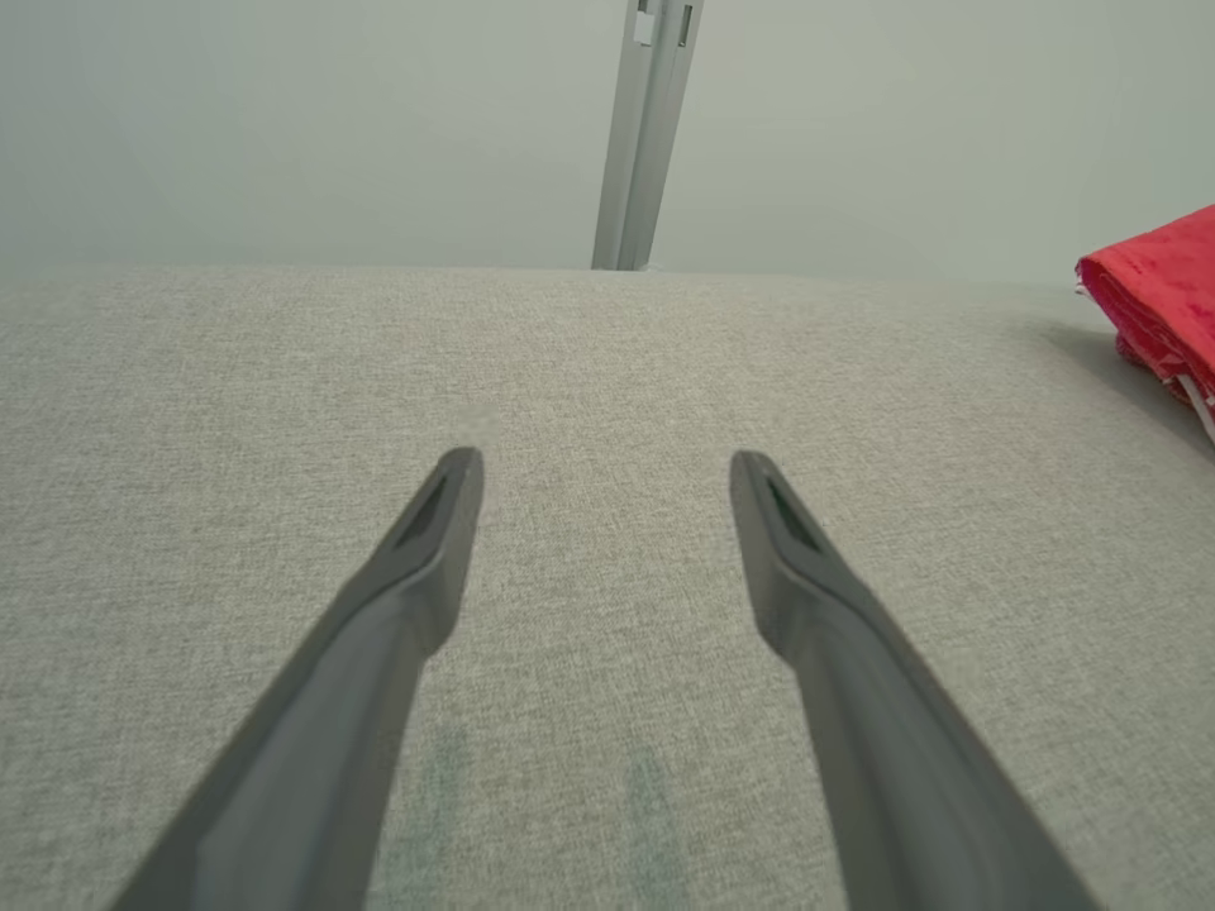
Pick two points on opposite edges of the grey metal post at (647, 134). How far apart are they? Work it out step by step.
Physical size ~ 7.0 cm
Edges: (610, 129), (674, 138)
Size in pixels = sqrt((674 - 610)**2 + (138 - 129)**2) = 65 px
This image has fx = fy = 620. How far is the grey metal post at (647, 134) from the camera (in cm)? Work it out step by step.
Distance from the camera = focal length * physical size / size in pixels = 620 * 7.0 / 65 = 66.8 cm
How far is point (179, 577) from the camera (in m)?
0.170
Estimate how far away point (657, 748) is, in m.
0.152
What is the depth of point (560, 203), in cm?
65.7
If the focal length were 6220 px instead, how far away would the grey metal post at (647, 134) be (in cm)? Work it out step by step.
Distance from the camera = focal length * physical size / size in pixels = 6220 * 7.0 / 65 = 669.8 cm
